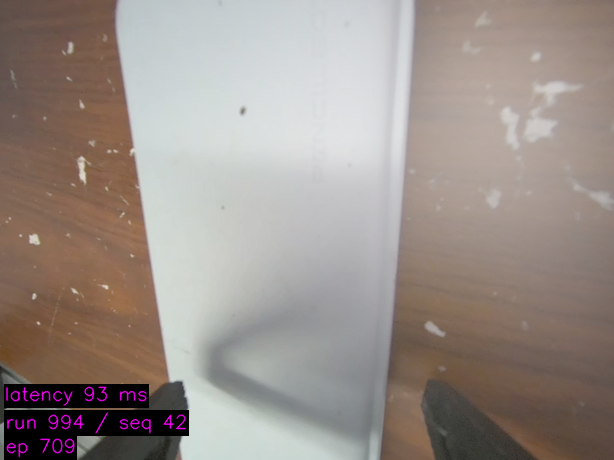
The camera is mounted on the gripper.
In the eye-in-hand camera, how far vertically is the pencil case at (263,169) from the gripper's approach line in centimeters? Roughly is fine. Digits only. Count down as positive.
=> -7
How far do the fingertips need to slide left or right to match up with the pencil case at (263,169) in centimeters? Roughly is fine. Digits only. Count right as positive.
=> -1
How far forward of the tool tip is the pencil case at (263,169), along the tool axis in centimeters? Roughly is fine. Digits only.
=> 3
